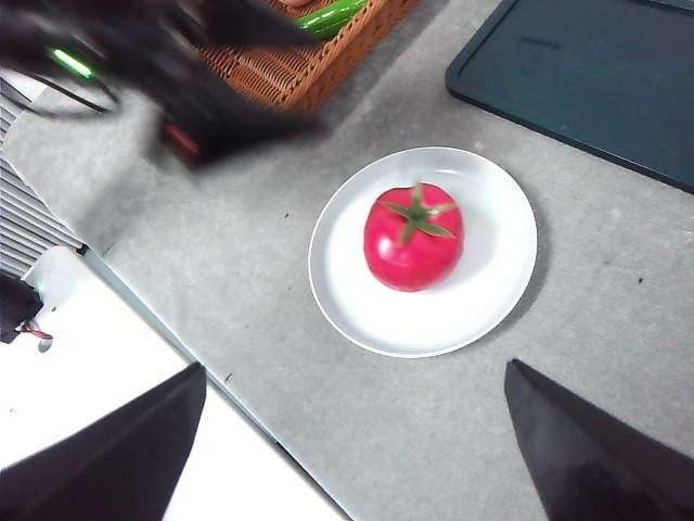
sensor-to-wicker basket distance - 53.5 cm.
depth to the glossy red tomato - 35.0 cm.
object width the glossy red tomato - 7.3 cm.
